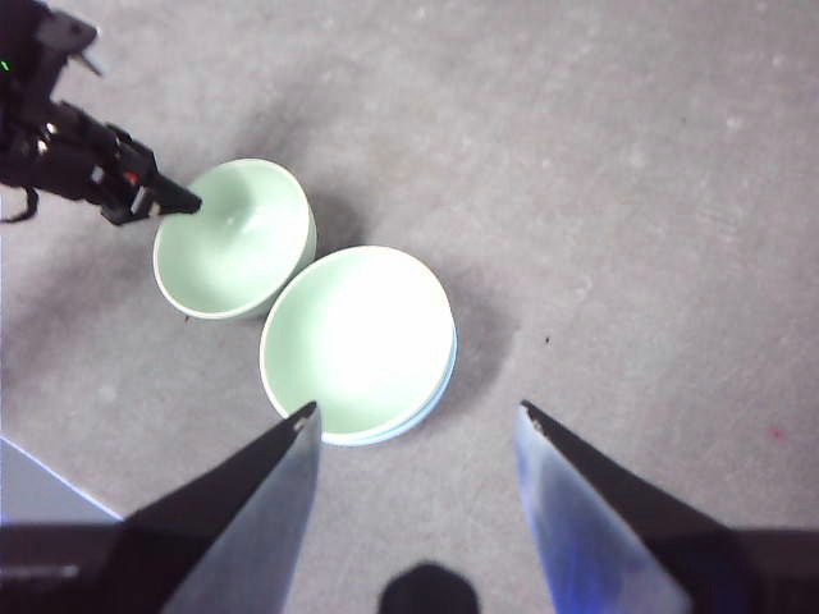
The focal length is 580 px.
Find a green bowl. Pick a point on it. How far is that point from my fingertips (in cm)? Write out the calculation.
Where the fingertips would meet: at (419, 416), depth ≈ 13.4 cm
Green bowl: at (225, 259), depth ≈ 49.7 cm
Ahead = object depth - fingertip depth = 49.7 - 13.4 = 36.3 cm
Right of the fingertips ≈ -16.7 cm
Down from the fingertips ≈ -6.6 cm
Total distance = √(ahead² + right² + down²) = √(36.3² + (-16.7)² + (-6.6)²) = 40.5 cm
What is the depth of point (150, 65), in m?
0.650
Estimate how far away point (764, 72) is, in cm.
50.9
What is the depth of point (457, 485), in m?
0.399
